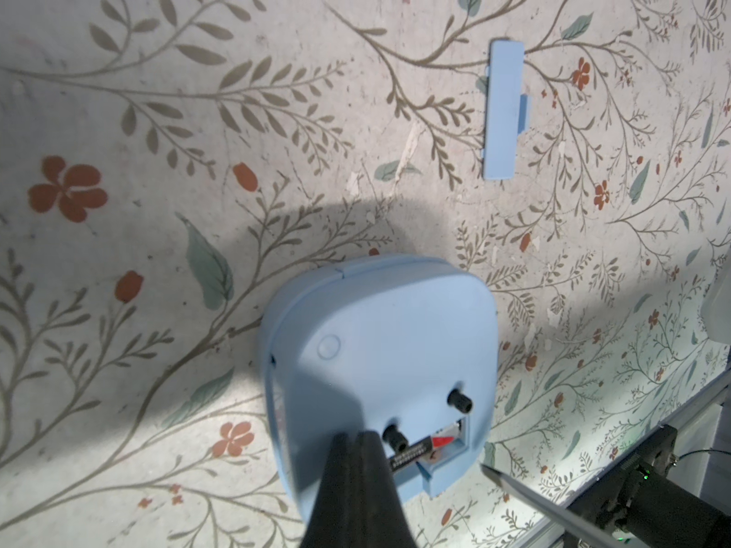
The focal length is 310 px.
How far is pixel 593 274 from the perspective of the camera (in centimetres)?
22.5

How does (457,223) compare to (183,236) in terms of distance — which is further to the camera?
(457,223)

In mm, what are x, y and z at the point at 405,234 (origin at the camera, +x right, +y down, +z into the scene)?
(17, -17, 138)

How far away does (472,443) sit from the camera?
0.420 ft

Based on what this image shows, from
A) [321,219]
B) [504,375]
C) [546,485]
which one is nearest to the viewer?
[321,219]

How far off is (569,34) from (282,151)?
167 millimetres

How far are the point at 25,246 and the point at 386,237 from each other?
0.115 m

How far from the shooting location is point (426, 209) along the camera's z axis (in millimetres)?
142

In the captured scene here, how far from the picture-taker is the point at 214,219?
9.9 centimetres

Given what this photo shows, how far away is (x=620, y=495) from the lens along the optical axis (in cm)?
30.6

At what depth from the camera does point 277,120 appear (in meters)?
0.103

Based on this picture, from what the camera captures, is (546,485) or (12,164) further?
(546,485)

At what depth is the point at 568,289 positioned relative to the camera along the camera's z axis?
0.698ft

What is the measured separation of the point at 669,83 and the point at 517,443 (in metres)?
0.257

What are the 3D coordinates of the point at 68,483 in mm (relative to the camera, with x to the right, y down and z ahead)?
(-94, 62, 92)

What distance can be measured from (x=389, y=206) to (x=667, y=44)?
23.8cm

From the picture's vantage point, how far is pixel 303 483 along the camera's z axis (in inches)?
3.58

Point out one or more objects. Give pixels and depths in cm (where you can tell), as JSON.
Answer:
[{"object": "battery", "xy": [417, 450], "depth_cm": 11.6}, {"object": "screwdriver", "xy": [530, 496]}]
